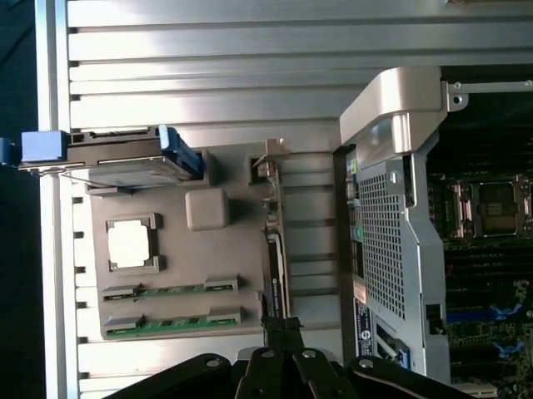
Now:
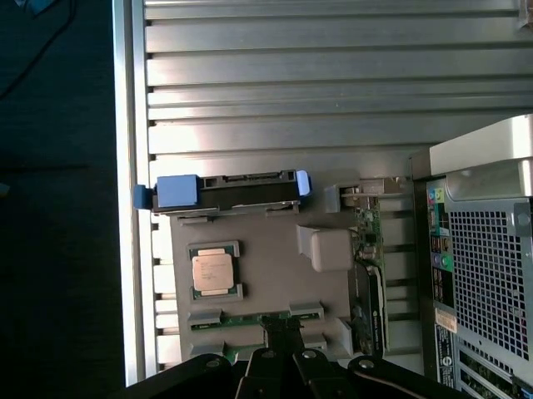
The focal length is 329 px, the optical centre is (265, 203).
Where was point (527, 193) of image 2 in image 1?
[398, 149]
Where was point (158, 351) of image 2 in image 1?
[78, 324]
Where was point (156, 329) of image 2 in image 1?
[77, 302]
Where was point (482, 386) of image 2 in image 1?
[389, 355]
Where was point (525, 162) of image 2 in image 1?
[395, 117]
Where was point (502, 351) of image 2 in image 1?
[391, 314]
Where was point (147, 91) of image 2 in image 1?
[70, 66]
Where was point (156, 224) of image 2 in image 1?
[79, 199]
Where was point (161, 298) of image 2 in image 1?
[83, 271]
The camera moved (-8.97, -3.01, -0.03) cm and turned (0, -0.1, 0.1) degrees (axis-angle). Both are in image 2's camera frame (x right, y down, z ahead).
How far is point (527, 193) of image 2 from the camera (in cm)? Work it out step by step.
Match in image 1: (398, 149)
Lens distortion: small
With the camera's turn undone = (398, 149) rotated by (0, 0.1, -0.1) degrees = (399, 149)
Shift in x = 399 - 527 = -128 px
Pixels from centre = 399 - 265 = 134 px
Depth = (focal length * move right - pixels from centre * move ahead) / shift = (329 * (-8.97) - 134 * (-0.03)) / (-128) = (-2951.13 - (-4.02)) / (-128) = -2947.11 / (-128) = 23.0 cm
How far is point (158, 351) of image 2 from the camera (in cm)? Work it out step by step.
Match in image 1: (78, 324)
Lens distortion: small
With the camera's turn undone = (78, 324) rotated by (0, 0.1, -0.1) degrees = (79, 324)
Shift in x = 79 - 158 = -79 px
Pixels from centre = 79 - 265 = -186 px
Depth = (focal length * move right - pixels from centre * move ahead) / shift = (329 * (-8.97) - (-186) * (-0.03)) / (-79) = (-2951.13 - 5.58) / (-79) = -2956.71 / (-79) = 37.4 cm
